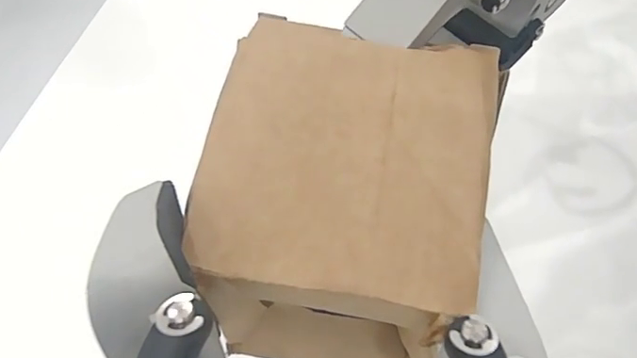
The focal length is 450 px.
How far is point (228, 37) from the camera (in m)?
0.441
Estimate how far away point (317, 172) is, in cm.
11.1
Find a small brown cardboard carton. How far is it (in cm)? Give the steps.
Pixel: (339, 193)
Edge pixels: (194, 179), (483, 220)
Size in the image = √((483 - 194)² + (220 - 179)²) = 292 px
Real size ≈ 7.1 cm
Depth = focal length × real size / size in the image = 450 × 7.1 / 292 = 10.9 cm
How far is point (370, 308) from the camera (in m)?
0.101
